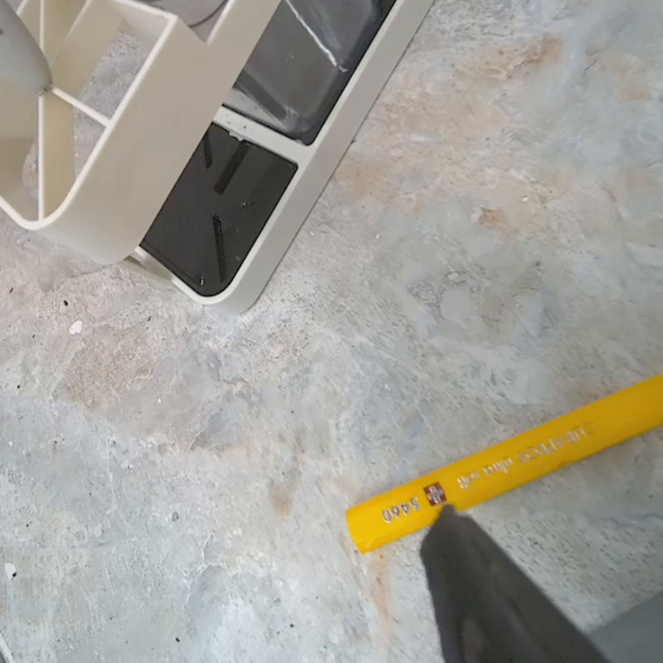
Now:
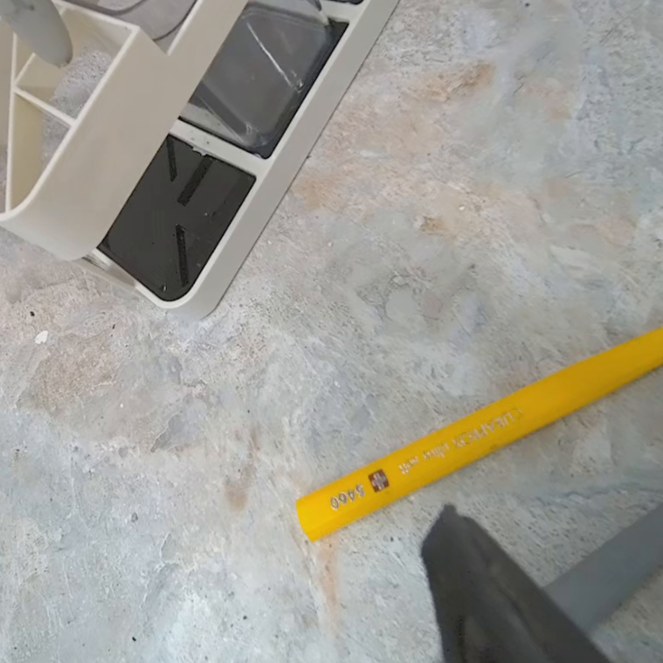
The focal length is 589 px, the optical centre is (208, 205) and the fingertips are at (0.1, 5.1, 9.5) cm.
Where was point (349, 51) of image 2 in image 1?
[398, 25]
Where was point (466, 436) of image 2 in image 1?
[532, 450]
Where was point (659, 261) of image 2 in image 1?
out of view
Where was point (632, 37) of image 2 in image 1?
out of view
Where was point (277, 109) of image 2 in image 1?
[319, 91]
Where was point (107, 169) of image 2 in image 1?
[143, 169]
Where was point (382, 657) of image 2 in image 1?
out of view
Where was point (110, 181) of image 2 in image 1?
[147, 182]
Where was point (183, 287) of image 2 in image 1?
[222, 282]
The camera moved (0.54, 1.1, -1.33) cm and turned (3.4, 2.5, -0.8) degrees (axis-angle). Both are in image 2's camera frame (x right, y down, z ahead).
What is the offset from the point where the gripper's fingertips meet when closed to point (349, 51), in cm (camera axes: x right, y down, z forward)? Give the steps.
Same point in image 1: (398, 25)
Lens distortion: small
Corrected for the turn = (398, 25) rotated by (-3.4, -2.5, 0.8) degrees = (369, 67)
Parallax in x = 369 - 349 = 20 px
Pixels from centre = 369 - 208 = 161 px
Depth = (focal length × move right - pixels from centre × move ahead) / parallax = (589 × 0.54 - 161 × (-1.33)) / 20 = (318.06 - (-214.13)) / 20 = 532.19 / 20 = 26.6 cm
Right of the camera ≈ 6.4 cm
Down from the camera ≈ -6.5 cm
Offset = (right, down, depth) - fingertips = (6.4, -6.5, 26.6) - (0.1, 5.1, 9.5) = (6.3, -11.6, 17.1) cm
Between the fingers? no
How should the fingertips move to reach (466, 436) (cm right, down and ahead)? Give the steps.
Same point in image 1: (532, 450)
Lens distortion: small
Corrected for the turn = (532, 450) rotated by (-3.4, -2.5, 0.8) degrees = (504, 490)
Parallax in y = 490 - 436 = 54 px
Pixels from centre = 490 - 205 = 285 px
Depth = (focal length × move down - pixels from centre × move ahead) / parallax = (589 × 1.1 - 285 × (-1.33)) / 54 = (647.9 - (-379.05)) / 54 = 1026.95 / 54 = 19.0 cm
Right of the camera ≈ 8.4 cm
Down from the camera ≈ 7.0 cm
Offset = (right, down, depth) - fingertips = (8.4, 7.0, 19.0) - (0.1, 5.1, 9.5) = (8.3, 1.9, 9.5) cm
Between the fingers? no
